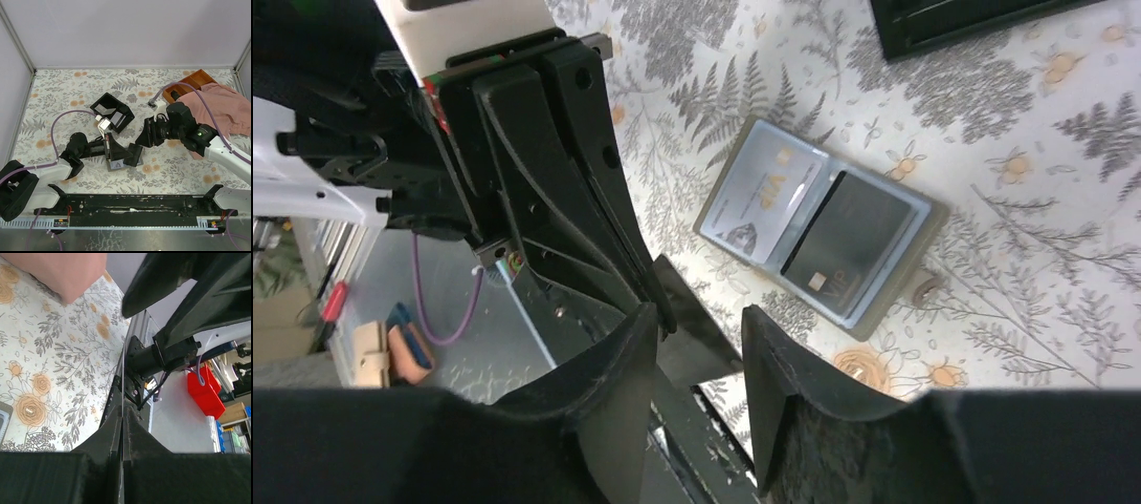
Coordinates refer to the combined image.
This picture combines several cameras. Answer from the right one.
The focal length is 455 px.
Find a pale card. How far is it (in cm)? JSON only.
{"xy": [766, 195], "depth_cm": 33.3}
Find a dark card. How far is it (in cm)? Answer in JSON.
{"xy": [839, 244], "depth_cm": 30.7}
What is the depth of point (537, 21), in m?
0.17
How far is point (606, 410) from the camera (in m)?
0.07
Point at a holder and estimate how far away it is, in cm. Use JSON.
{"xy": [907, 237], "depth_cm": 28.7}
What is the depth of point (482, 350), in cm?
53.8
